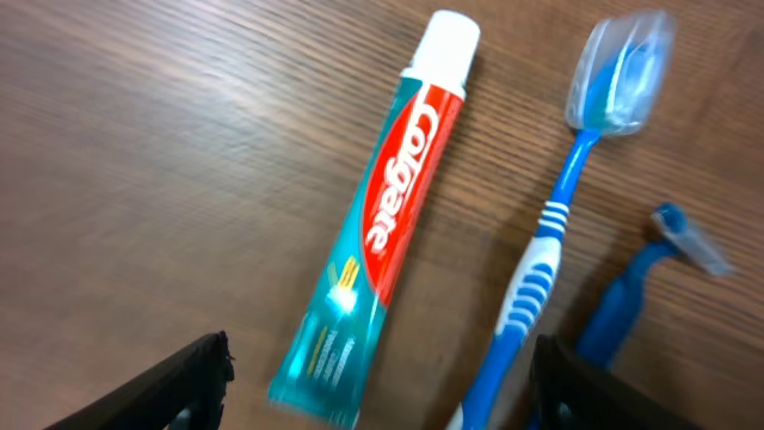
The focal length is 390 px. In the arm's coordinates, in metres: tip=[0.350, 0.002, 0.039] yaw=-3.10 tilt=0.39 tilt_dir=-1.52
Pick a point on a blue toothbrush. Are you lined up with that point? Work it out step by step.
Blue toothbrush: at (627, 51)
Spot straight below the gripper: (380, 311)
Offset right in the picture ≈ 0.073 m
Offset up in the picture ≈ 0.082 m
Picture right, in the arm's axes = (cos(yaw), sin(yaw)) = (cos(-3.10), sin(-3.10)) = (-0.999, -0.042)
Picture up, in the arm's axes = (-sin(yaw), cos(yaw)) = (0.042, -0.999)
Move = offset right × picture right + offset up × picture up = 0.073 × (-0.999, -0.042) + 0.082 × (0.042, -0.999) = (-0.069, -0.085) m
Goal = tip + move = (0.350, 0.002) + (-0.069, -0.085) = (0.281, -0.083) m
Length of the move = √((-0.069)² + (-0.085)²) = 0.109 m
Lined up (within 0.02 m)? 0.109 ≥ 0.02, so no
